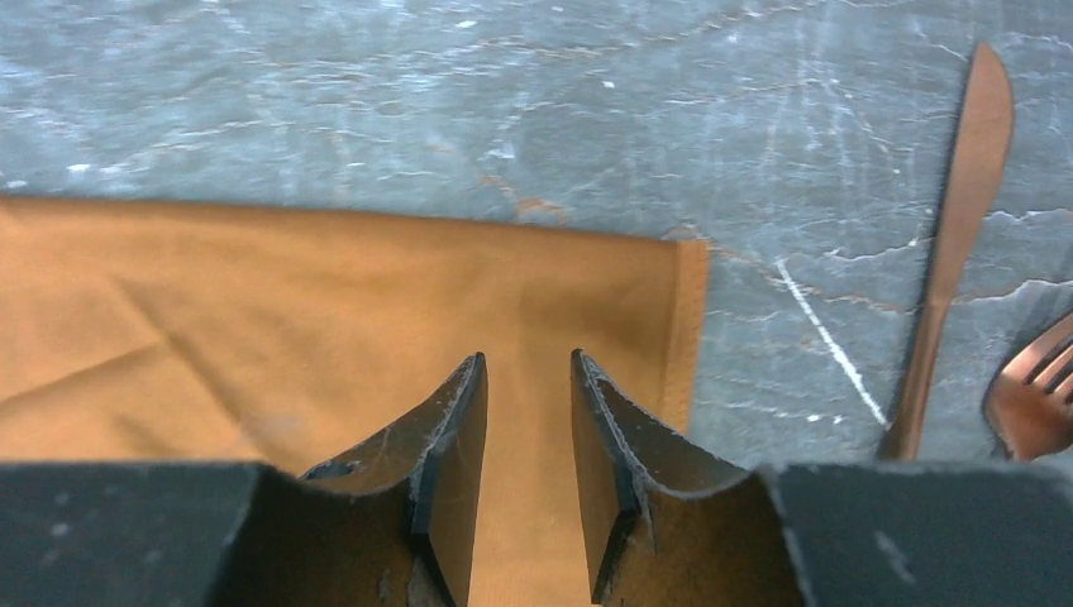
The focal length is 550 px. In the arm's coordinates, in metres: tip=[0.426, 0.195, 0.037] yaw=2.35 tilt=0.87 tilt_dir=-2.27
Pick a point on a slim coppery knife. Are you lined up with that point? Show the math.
Slim coppery knife: at (985, 125)
Where the gripper would land, going straight down: (538, 355)
Error right in the image ≈ 0.133 m
Error up in the image ≈ 0.069 m
Image right, in the arm's axes = (cos(yaw), sin(yaw)) = (cos(2.35), sin(2.35)) = (-0.703, 0.711)
Image up, in the arm's axes = (-sin(yaw), cos(yaw)) = (-0.711, -0.703)
Move = error right * image right + error up * image up = 0.133 * (-0.703, 0.711) + 0.069 * (-0.711, -0.703) = (-0.143, 0.046) m
Goal = tip + move = (0.426, 0.195) + (-0.143, 0.046) = (0.283, 0.241) m
Length of the move = sqrt((-0.143)^2 + 0.046^2) = 0.150 m
Lined up (within 0.02 m)? 0.150 >= 0.02, so no
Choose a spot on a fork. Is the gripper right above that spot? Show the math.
Fork: at (1030, 397)
Where the gripper would land, going straight down: (538, 355)
Error right in the image ≈ 0.146 m
Error up in the image ≈ -0.010 m
Image right, in the arm's axes = (cos(yaw), sin(yaw)) = (cos(2.35), sin(2.35)) = (-0.703, 0.711)
Image up, in the arm's axes = (-sin(yaw), cos(yaw)) = (-0.711, -0.703)
Move = error right * image right + error up * image up = 0.146 * (-0.703, 0.711) + (-0.010) * (-0.711, -0.703) = (-0.096, 0.111) m
Goal = tip + move = (0.426, 0.195) + (-0.096, 0.111) = (0.330, 0.306) m
Length of the move = sqrt((-0.096)^2 + 0.111^2) = 0.147 m
Lined up (within 0.02 m)? 0.147 >= 0.02, so no
